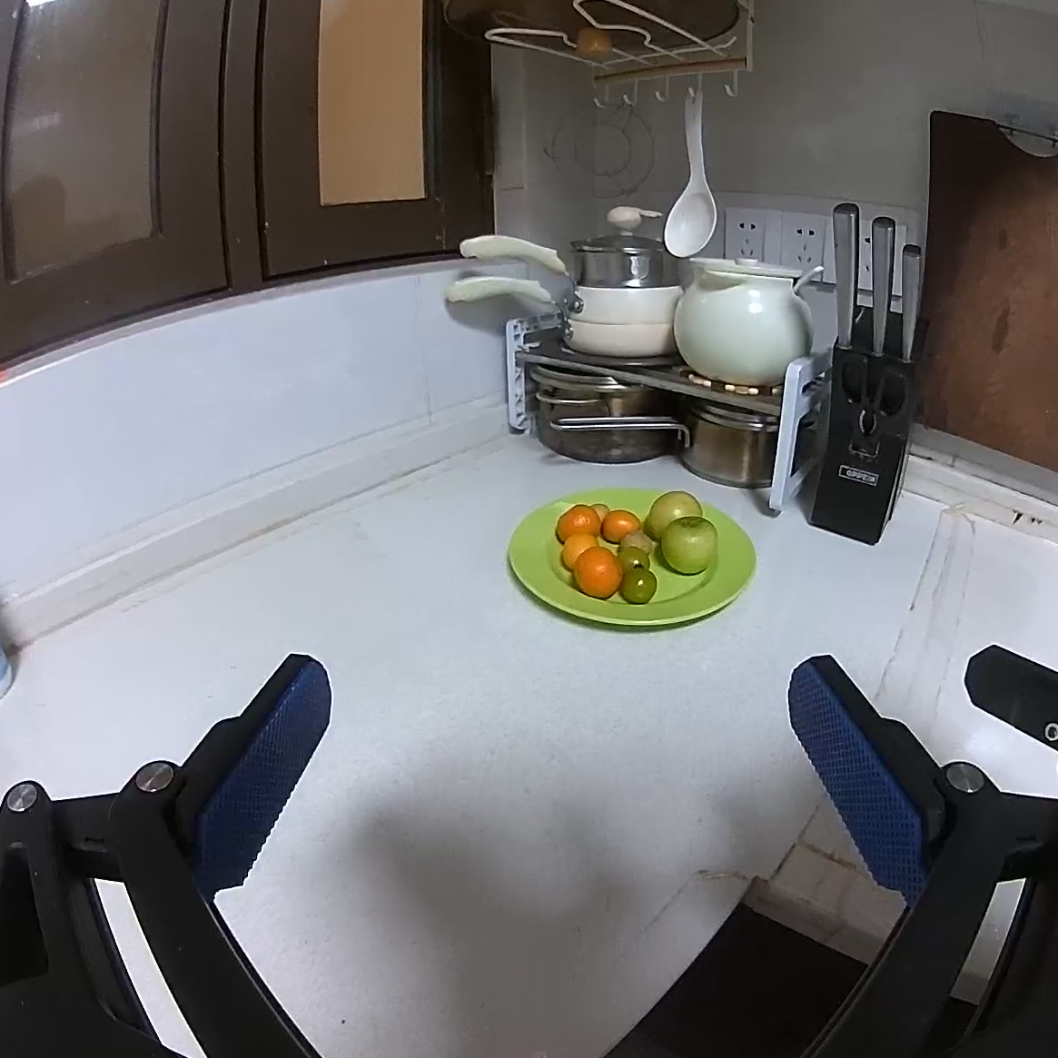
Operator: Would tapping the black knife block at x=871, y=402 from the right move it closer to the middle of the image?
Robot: yes
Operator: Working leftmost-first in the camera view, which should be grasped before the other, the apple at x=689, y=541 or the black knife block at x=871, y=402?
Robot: the apple
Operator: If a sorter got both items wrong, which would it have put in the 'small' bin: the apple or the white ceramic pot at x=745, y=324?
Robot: the white ceramic pot
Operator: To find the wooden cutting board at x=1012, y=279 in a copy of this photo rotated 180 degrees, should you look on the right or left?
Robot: left
